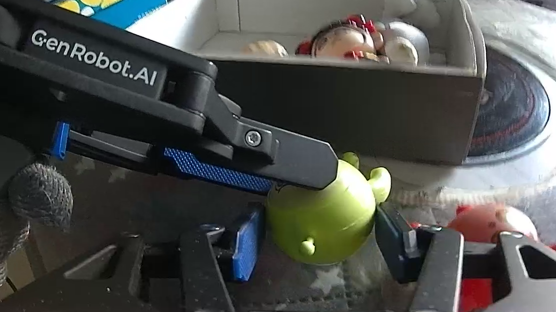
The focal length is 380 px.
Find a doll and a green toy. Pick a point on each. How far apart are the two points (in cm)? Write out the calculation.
Doll: pixel (345, 42), depth ≈ 28.4 cm
Green toy: pixel (325, 216), depth ≈ 12.7 cm
Difference in the image plane ≈ 9.6 cm
Depth difference = 28.4 - 12.7 = 15.7 cm
Total distance = √(difference in the image plane² + depth difference²) = √(9.6² + 15.7²) = 18.4 cm
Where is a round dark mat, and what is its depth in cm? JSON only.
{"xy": [519, 104], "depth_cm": 30.4}
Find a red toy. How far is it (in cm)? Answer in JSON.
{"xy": [495, 221], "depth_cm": 14.0}
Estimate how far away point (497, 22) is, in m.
0.462
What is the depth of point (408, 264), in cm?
9.8
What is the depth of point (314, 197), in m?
0.129
